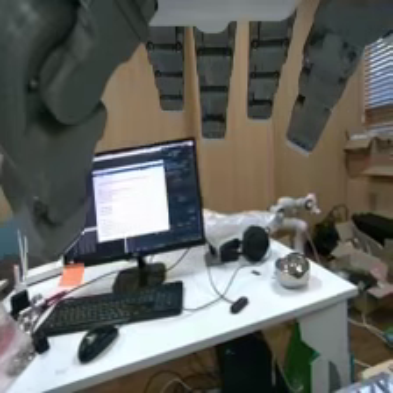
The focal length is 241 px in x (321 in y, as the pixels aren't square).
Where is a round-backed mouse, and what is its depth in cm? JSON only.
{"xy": [99, 343], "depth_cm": 61.6}
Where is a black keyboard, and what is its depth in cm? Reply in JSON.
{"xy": [115, 308], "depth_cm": 77.0}
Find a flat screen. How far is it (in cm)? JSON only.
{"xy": [132, 202], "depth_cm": 93.6}
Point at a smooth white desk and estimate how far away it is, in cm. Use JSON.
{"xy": [197, 337], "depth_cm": 62.2}
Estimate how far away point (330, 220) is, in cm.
298.0
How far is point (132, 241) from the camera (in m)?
0.93
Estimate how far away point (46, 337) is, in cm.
66.3
